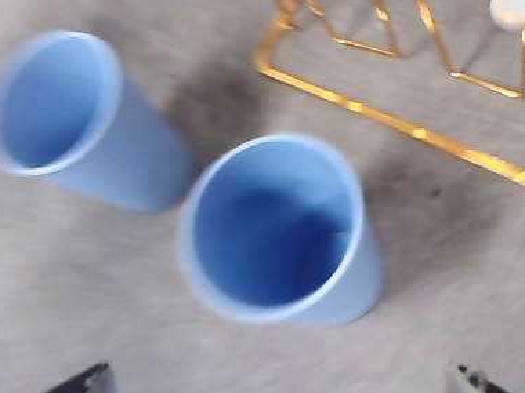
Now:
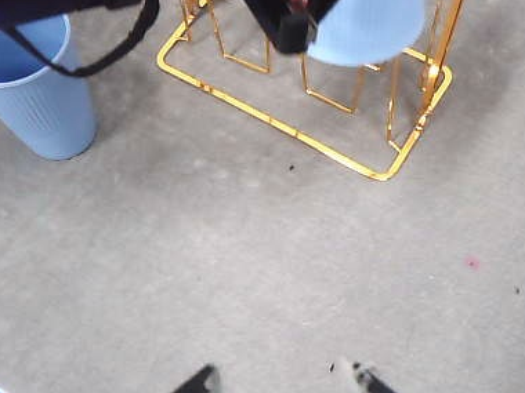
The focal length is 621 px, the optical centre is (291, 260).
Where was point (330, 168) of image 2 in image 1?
[493, 189]
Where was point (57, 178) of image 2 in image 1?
[155, 236]
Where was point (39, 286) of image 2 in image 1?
[143, 373]
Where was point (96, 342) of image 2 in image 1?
out of view
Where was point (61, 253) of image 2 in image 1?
[164, 331]
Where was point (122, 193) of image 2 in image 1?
hidden
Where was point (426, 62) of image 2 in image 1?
out of view
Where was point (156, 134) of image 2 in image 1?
hidden
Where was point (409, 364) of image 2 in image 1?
out of view
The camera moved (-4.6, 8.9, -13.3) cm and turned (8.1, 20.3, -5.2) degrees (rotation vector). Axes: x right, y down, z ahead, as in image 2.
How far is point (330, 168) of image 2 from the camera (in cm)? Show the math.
Match in image 1: (493, 189)
Lens distortion: small
Without the rotation = (493, 189) rotated by (-8.1, -20.3, 5.2) degrees = (267, 287)
Disparity in y = 287 − 168 = 119 px
Pixels from centre = 287 − 260 = 27 px
Depth = (focal length × move down − pixels from centre × move ahead) ÷ disparity = (621 × 8.9 − 27 × (-13.3)) ÷ 119 = (5526.9 − (-359.1)) ÷ 119 = 5886 ÷ 119 = 49.5 cm
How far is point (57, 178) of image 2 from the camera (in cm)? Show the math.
Match in image 1: (155, 236)
Lens distortion: small
Without the rotation = (155, 236) rotated by (-8.1, -20.3, 5.2) degrees = (-109, 303)
Disparity in x = -109 − 57 = -166 px
Pixels from centre = -109 − 291 = -400 px
Depth = (focal length × move right − pixels from centre × move ahead) ÷ disparity = (621 × (-4.6) − (-400) × (-13.3)) ÷ (-166) = (-2856.6 − 5320) ÷ (-166) = -8176.6 ÷ (-166) = 49.3 cm
